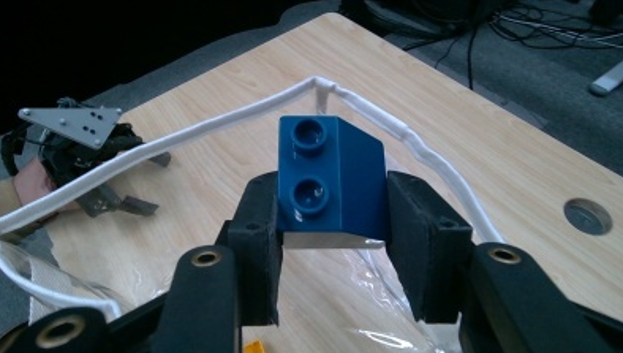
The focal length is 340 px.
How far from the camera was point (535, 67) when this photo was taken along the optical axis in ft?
5.070

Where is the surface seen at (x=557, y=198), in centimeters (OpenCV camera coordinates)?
(29.7, 2.7, 41.8)

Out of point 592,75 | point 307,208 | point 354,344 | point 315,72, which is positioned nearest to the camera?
point 307,208

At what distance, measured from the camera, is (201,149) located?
0.487m

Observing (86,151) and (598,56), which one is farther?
(598,56)

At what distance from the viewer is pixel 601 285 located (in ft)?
1.171

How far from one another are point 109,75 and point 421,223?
1.501m

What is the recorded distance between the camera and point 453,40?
5.531 ft

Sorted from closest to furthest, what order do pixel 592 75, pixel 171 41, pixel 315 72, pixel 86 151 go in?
pixel 86 151
pixel 315 72
pixel 171 41
pixel 592 75

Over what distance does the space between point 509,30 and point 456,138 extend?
161.4 centimetres

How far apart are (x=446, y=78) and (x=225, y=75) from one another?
36.5 cm

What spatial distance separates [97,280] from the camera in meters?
0.380

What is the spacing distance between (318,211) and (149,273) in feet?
1.203

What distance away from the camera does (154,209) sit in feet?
1.373

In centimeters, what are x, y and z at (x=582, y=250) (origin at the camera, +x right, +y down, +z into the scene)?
(29.6, 8.1, 37.9)

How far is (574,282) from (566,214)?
8.8cm

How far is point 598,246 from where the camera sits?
0.381 metres

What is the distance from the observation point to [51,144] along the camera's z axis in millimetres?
348

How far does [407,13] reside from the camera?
5.619 feet

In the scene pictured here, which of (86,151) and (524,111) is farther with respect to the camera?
(524,111)

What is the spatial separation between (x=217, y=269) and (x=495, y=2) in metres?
2.020

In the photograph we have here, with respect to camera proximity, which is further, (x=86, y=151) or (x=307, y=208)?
(x=86, y=151)

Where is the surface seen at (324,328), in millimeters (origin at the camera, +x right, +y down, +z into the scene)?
(13, 151, 343)
